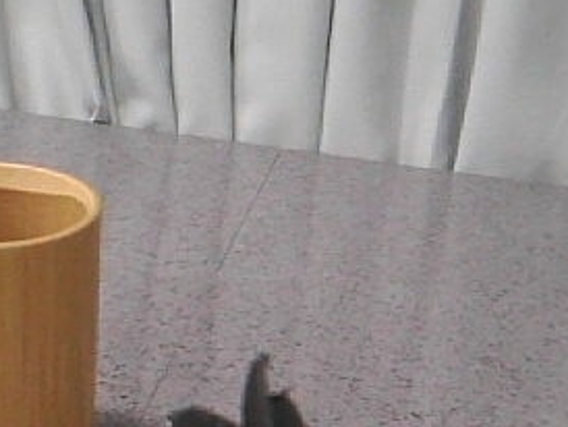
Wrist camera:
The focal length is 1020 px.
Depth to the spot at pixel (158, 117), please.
About 0.84 meters
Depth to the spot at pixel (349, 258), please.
About 0.65 meters
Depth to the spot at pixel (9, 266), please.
About 0.32 meters
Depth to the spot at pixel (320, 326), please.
About 0.56 meters
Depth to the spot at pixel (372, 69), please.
About 0.80 meters
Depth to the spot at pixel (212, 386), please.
About 0.50 meters
